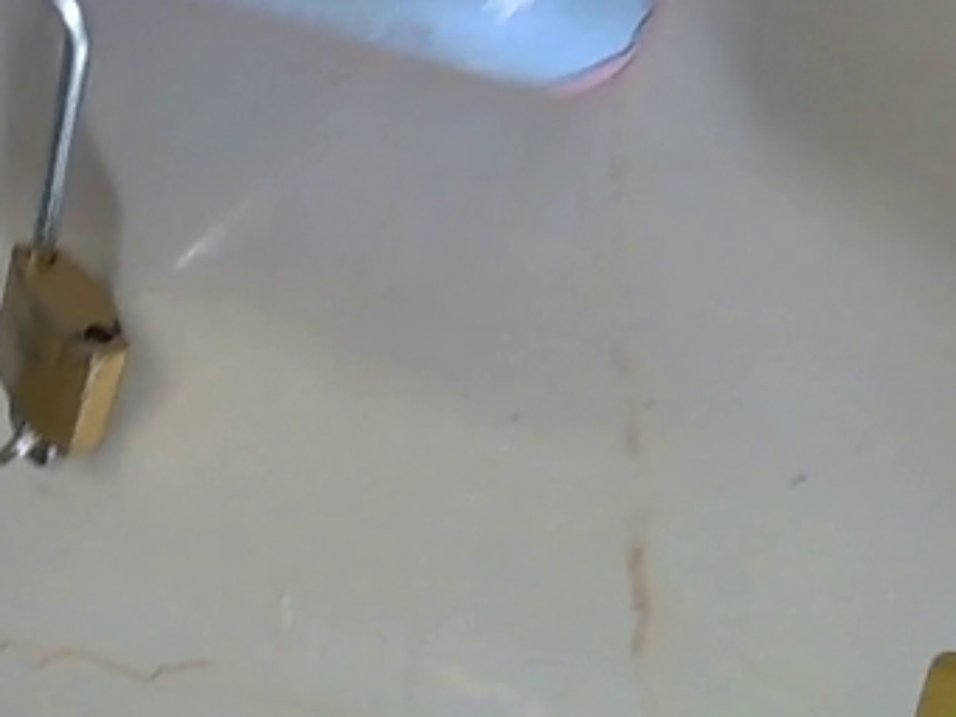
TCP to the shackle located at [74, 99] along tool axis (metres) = 0.113
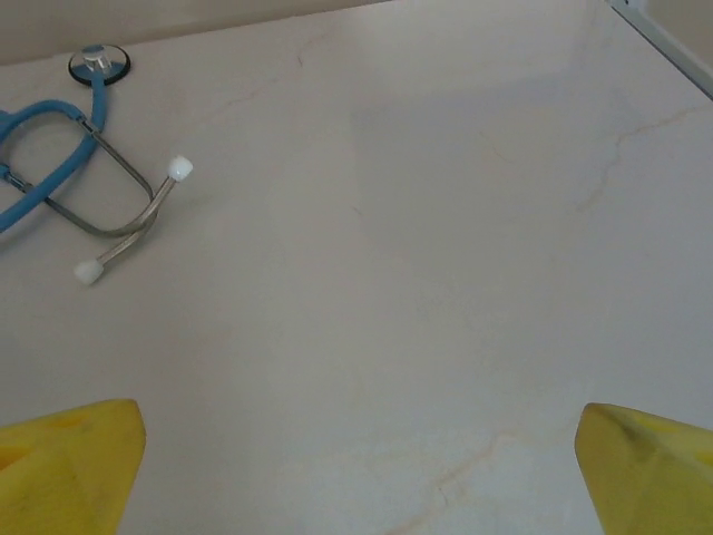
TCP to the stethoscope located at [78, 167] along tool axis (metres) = 0.209
